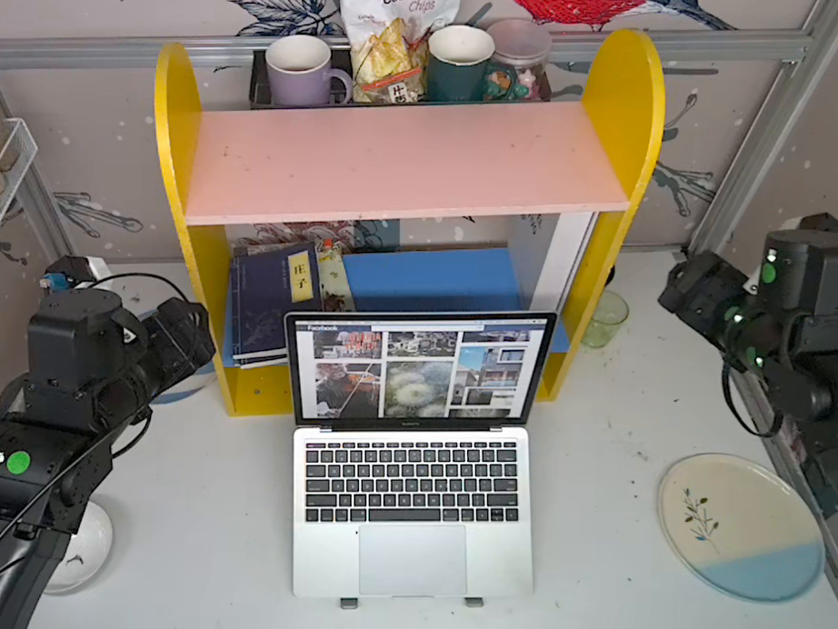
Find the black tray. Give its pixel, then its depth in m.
(355, 103), 0.886 m
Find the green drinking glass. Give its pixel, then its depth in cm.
(597, 334), 108.2 cm
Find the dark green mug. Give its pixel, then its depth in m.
(461, 53), 0.859 m
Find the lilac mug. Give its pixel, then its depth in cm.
(300, 73), 82.4 cm
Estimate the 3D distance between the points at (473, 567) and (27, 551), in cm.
58.5
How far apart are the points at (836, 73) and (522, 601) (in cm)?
85.5
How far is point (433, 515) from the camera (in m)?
0.845
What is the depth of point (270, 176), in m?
0.762
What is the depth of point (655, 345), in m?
1.109
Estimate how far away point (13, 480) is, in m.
0.432
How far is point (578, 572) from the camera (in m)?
0.855
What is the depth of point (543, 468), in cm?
97.4
